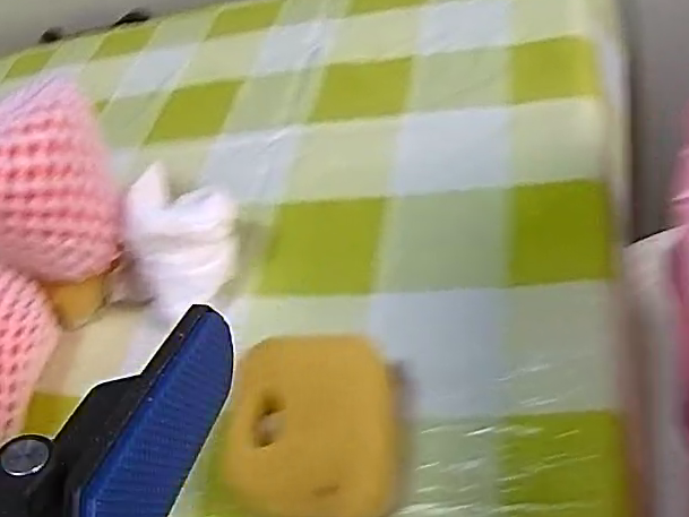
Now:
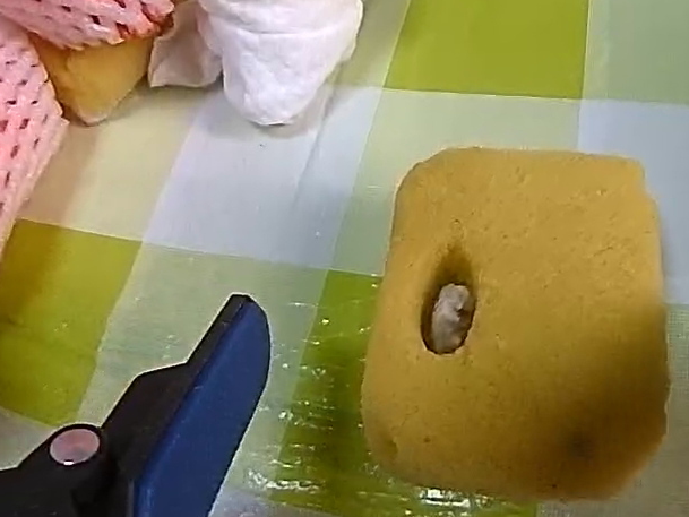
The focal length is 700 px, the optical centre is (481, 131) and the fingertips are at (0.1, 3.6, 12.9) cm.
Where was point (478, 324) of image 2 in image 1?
[280, 431]
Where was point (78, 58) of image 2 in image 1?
[63, 287]
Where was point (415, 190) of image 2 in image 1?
[249, 362]
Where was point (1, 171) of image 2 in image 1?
[22, 360]
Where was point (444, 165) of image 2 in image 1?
[264, 347]
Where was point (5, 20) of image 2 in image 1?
[14, 264]
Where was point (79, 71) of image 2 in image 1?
[65, 295]
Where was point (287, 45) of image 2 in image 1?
[187, 277]
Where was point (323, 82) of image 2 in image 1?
[214, 295]
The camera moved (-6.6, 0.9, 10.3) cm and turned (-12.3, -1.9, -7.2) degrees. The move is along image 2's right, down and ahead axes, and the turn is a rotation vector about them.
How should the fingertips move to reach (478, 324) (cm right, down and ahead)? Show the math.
In image 1: (280, 431)
Lens distortion: too large to triangulate
Depth ≈ 12.0 cm
Right of the camera = (x - centre x) × depth / focal length = (478 - 481) × 12.0 / 700 = -0.1 cm
Down from the camera = (y - centre y) × depth / focal length = (324 - 131) × 12.0 / 700 = 3.3 cm
Offset = (right, down, depth) - fingertips = (-0.1, 3.3, 12.0) - (0.1, 3.6, 12.9) = (-0.2, -0.3, -0.9) cm
Would the fingertips close on that exact spot? yes
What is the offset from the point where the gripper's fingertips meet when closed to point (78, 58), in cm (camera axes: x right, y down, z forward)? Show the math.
In image 1: (63, 287)
Lens distortion: too large to triangulate
Depth ≈ 17.8 cm
Right of the camera ≈ -11.7 cm
Down from the camera ≈ -2.1 cm
Offset = (right, down, depth) - fingertips = (-11.7, -2.1, 17.8) - (0.1, 3.6, 12.9) = (-11.8, -5.7, 4.9) cm
Would the fingertips close on that exact spot? no
